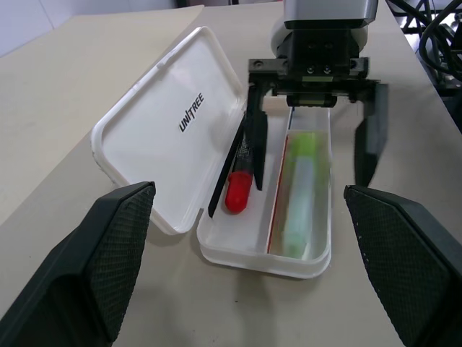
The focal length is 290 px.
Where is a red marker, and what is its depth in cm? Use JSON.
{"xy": [241, 177], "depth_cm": 22.0}
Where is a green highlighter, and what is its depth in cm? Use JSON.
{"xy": [297, 230], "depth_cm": 18.5}
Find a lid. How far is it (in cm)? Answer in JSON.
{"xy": [167, 134], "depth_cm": 20.3}
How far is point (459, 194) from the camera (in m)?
0.198
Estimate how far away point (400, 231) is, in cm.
7.1
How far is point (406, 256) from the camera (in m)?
0.068
